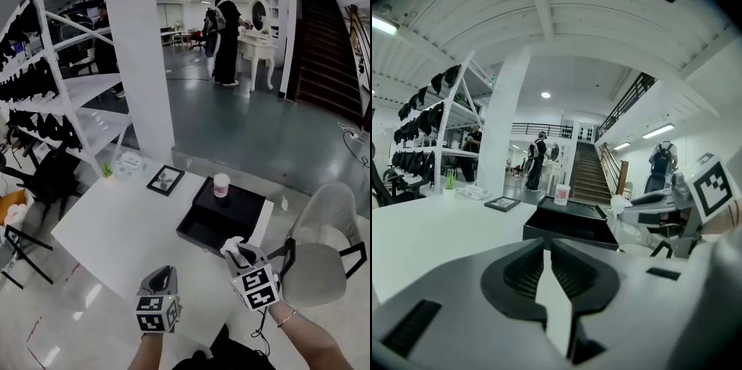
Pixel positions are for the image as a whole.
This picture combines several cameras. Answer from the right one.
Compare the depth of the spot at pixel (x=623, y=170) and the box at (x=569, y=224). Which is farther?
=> That would be the spot at pixel (x=623, y=170).
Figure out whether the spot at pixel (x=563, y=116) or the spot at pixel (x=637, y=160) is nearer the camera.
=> Closer: the spot at pixel (x=637, y=160)
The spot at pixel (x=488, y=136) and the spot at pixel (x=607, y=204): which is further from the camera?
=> My answer is the spot at pixel (x=607, y=204).
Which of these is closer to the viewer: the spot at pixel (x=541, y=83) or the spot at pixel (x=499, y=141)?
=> It's the spot at pixel (x=499, y=141).
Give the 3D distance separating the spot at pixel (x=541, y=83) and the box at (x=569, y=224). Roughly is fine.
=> 7.0 metres or so.
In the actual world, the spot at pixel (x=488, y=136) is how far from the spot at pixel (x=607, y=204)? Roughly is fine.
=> Roughly 3.3 metres.
